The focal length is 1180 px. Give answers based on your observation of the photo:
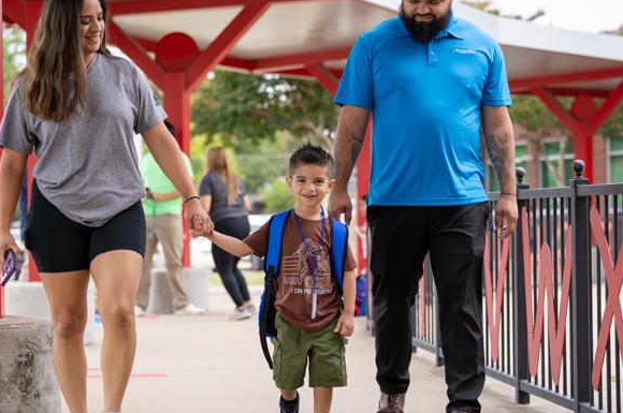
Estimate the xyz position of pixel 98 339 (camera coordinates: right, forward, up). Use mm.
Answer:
(-1848, 10180, -1154)

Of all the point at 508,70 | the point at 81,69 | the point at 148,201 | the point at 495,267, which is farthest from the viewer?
the point at 508,70

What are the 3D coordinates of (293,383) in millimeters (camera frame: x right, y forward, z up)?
(-75, 4944, -746)

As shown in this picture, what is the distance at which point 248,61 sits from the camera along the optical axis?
18188 millimetres

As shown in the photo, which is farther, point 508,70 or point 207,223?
point 508,70

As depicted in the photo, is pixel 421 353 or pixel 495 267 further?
pixel 421 353

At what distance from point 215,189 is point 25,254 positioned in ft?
8.05

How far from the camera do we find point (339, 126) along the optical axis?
5116mm

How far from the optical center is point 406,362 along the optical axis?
5.40m

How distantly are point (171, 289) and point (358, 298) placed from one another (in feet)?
8.09

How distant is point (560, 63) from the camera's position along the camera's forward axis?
18750 millimetres

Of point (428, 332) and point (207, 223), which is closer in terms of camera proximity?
point (207, 223)

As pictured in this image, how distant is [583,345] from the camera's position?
17.1 feet

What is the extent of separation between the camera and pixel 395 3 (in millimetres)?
13070

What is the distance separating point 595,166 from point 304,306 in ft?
87.2

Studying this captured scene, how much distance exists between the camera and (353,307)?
492cm

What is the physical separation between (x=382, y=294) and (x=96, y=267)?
4.35 ft

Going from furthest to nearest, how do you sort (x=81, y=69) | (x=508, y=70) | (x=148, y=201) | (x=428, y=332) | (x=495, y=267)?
(x=508, y=70), (x=148, y=201), (x=428, y=332), (x=495, y=267), (x=81, y=69)

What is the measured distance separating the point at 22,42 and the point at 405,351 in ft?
183

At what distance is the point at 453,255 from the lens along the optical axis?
197 inches

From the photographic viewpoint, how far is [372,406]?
6.12 m

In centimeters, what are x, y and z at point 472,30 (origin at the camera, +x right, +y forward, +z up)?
(69, 508, 76)

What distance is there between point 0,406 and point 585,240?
2.66 meters
